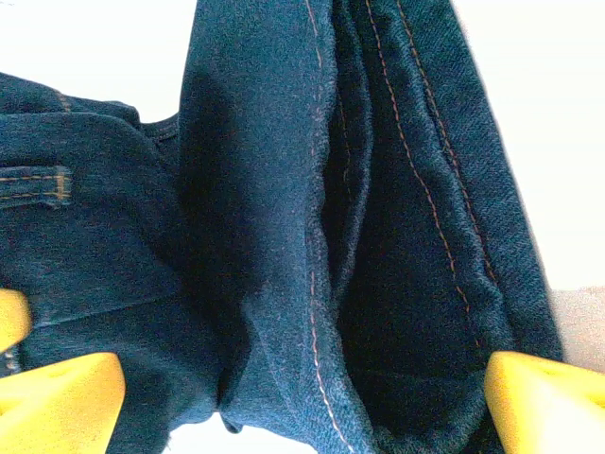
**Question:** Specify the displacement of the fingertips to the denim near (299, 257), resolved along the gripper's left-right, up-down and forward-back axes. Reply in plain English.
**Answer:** 0.2 centimeters to the left, 1.9 centimeters up and 2.4 centimeters forward from the fingertips.

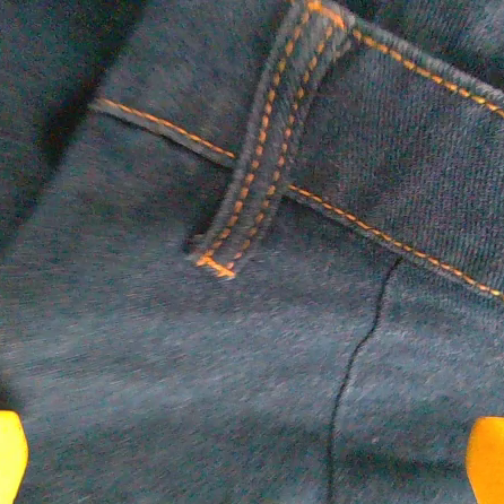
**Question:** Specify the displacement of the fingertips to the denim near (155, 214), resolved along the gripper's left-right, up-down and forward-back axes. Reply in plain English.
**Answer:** 2.3 centimeters to the left, 3.7 centimeters up and 3.7 centimeters forward from the fingertips.

